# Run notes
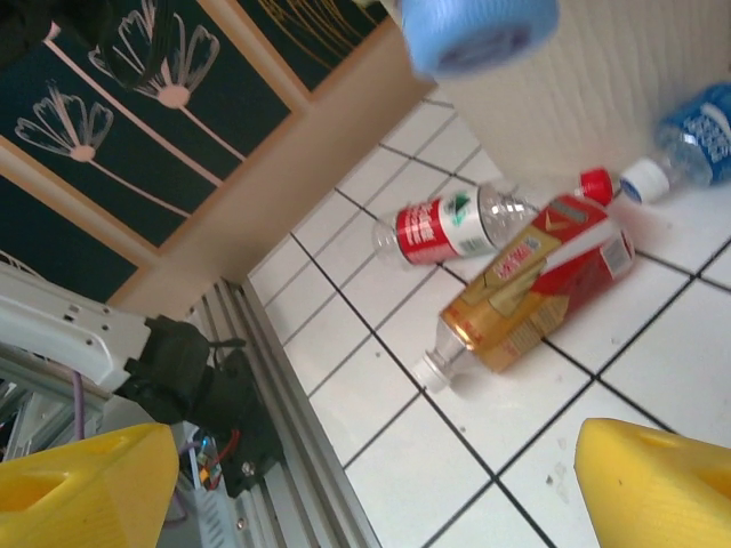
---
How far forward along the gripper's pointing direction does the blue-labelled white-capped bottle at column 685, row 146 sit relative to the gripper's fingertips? 262 mm forward.
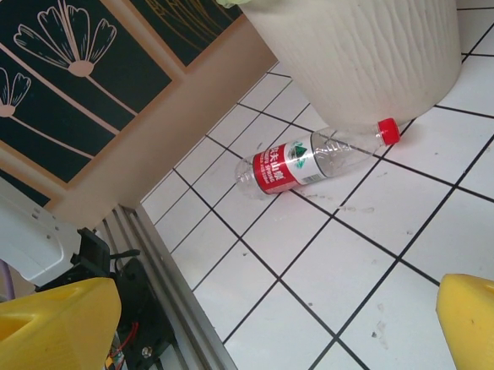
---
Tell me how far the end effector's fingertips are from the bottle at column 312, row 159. It measures 338 mm.
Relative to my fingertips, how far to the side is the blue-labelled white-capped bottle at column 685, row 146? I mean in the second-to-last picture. 227 mm to the right, roughly.
